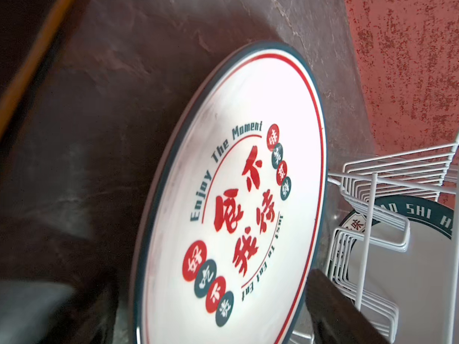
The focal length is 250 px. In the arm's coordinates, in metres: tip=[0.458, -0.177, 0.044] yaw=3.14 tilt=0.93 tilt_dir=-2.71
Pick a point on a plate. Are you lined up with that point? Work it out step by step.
Plate: at (226, 245)
Spot straight below the gripper: (169, 263)
Offset right in the image ~ 0.046 m
Offset up in the image ~ -0.013 m (as if seen from straight overhead; perspective puts the point's pixel above the landing spot)
Image right, in the arm's axes = (cos(yaw), sin(yaw)) = (cos(3.14), sin(3.14)) = (-1.000, 0.002)
Image up, in the arm's axes = (-sin(yaw), cos(yaw)) = (-0.002, -1.000)
Move = offset right * image right + offset up * image up = 0.046 * (-1.000, 0.002) + (-0.013) * (-0.002, -1.000) = (-0.046, 0.013) m
New position = tip + move = (0.458, -0.177) + (-0.046, 0.013) = (0.412, -0.164) m
Distance to move = sqrt((-0.046)**2 + 0.013**2) = 0.048 m
Lined up (within 0.02 m)? 0.048 >= 0.02, so no
